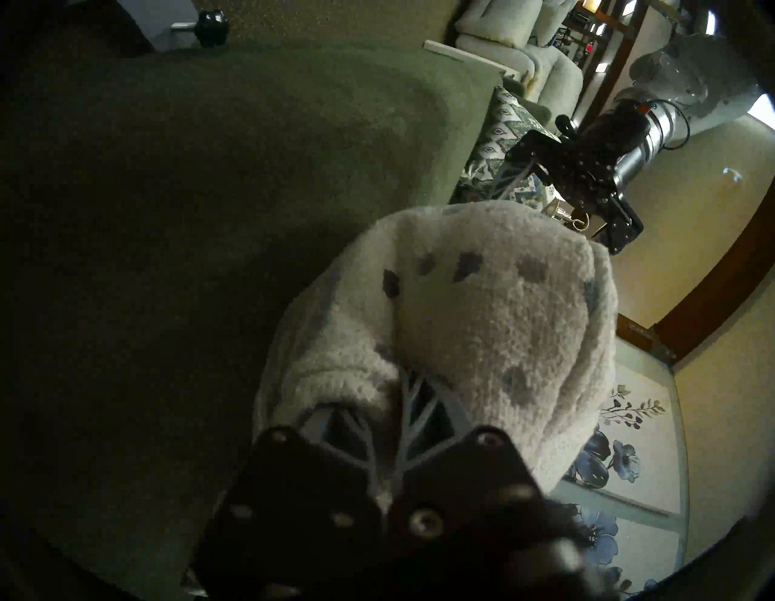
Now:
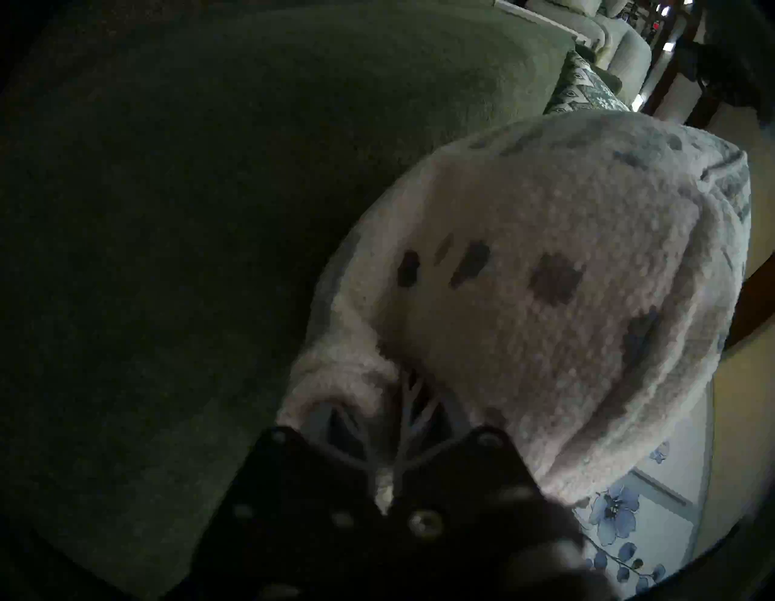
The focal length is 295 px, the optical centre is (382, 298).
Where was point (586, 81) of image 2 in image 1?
[513, 117]
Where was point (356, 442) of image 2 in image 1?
on the gripper
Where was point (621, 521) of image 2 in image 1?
[602, 548]
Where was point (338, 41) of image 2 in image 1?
[159, 113]
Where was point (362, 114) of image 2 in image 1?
[163, 213]
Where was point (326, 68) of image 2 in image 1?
[125, 156]
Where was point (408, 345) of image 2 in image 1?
moved
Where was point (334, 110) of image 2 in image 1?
[118, 217]
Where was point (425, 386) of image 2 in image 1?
on the gripper
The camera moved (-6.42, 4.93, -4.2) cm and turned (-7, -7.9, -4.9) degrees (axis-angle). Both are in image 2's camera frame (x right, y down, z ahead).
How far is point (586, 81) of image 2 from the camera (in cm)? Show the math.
Match in image 1: (513, 117)
Lens distortion: too large to triangulate
Depth ≈ 82.1 cm
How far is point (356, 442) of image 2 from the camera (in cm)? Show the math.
Match in image 1: it moves with the camera, so can't triangulate
Depth ≈ 7.9 cm
